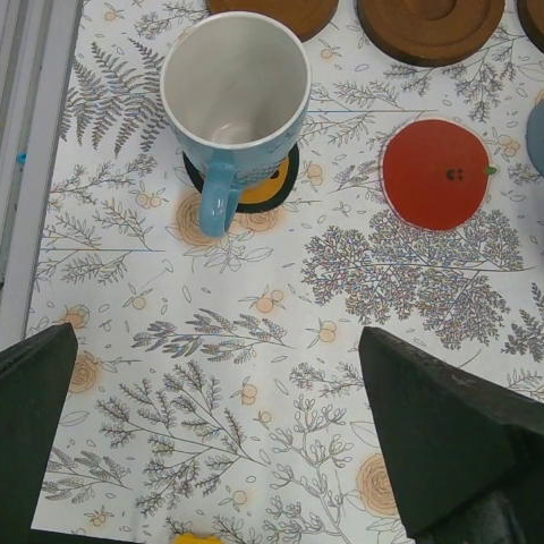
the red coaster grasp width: 7.7 centimetres
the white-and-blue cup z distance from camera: 30.1 centimetres
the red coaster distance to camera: 35.6 centimetres
